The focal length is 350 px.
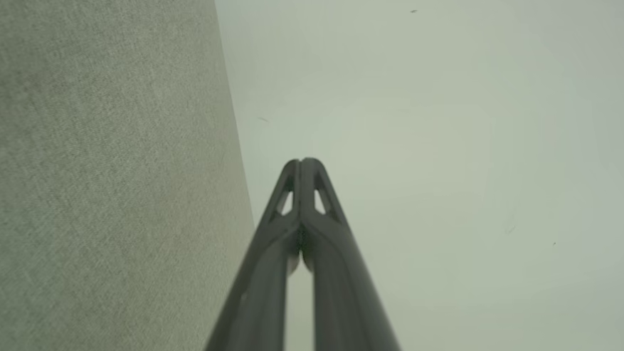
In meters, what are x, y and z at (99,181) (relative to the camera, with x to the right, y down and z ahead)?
(-0.121, 0.003, 0.189)

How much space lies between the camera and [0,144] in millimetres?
130

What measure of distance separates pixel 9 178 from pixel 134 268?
0.106 m

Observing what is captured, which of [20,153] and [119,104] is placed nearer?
[20,153]

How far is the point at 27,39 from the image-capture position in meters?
0.139

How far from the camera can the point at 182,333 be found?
0.285 meters

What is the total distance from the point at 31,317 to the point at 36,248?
1.22 inches

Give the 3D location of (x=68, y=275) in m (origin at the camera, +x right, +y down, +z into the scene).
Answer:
(-0.124, 0.051, 0.168)

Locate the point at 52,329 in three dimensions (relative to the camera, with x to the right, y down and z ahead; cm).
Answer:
(-12.6, 7.5, 16.0)

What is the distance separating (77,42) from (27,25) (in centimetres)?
3.0

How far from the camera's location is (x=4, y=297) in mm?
135

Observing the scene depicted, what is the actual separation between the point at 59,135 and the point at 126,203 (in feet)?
0.212

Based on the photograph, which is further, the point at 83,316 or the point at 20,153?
the point at 83,316

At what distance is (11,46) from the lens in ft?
0.431

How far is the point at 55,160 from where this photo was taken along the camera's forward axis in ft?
0.519

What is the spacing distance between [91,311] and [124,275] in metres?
0.030

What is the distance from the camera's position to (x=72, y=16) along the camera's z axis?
0.534 feet

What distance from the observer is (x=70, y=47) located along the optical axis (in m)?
0.163

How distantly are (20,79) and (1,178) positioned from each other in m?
0.043

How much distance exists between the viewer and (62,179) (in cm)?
16.2
